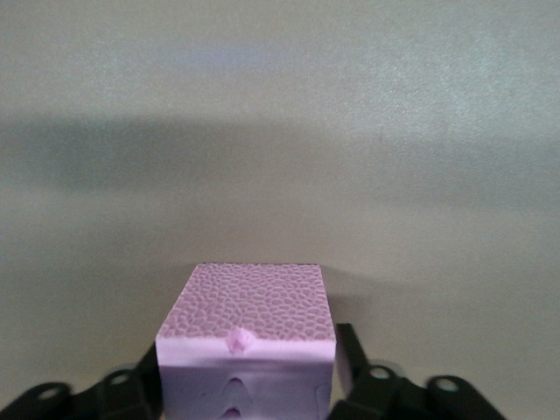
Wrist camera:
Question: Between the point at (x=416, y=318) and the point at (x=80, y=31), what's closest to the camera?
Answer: the point at (x=80, y=31)

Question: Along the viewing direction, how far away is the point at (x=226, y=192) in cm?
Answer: 15.8cm

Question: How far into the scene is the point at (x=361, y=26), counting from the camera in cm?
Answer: 14.0cm

